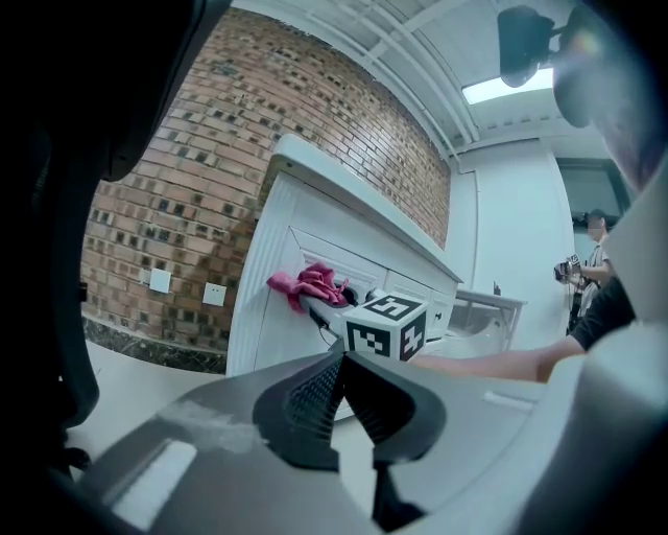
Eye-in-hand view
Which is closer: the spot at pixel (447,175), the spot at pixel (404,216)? The spot at pixel (404,216).
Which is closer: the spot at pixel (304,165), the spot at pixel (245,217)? The spot at pixel (304,165).
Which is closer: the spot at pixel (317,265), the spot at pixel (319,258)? The spot at pixel (317,265).
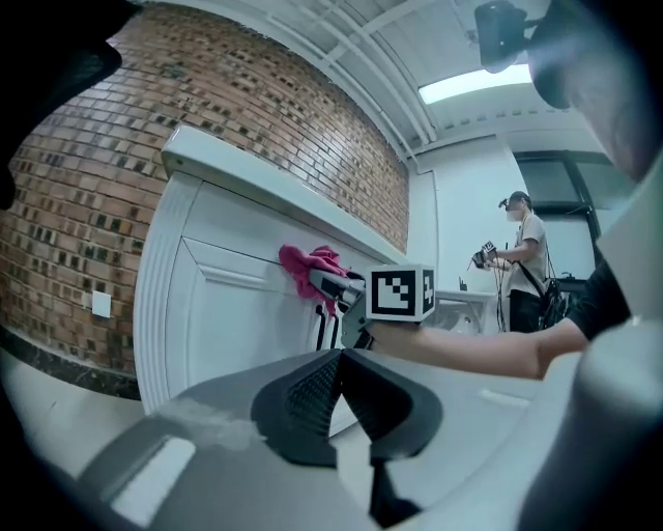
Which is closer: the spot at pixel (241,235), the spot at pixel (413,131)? The spot at pixel (241,235).
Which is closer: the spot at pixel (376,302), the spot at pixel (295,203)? The spot at pixel (376,302).
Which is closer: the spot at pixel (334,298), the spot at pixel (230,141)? The spot at pixel (334,298).
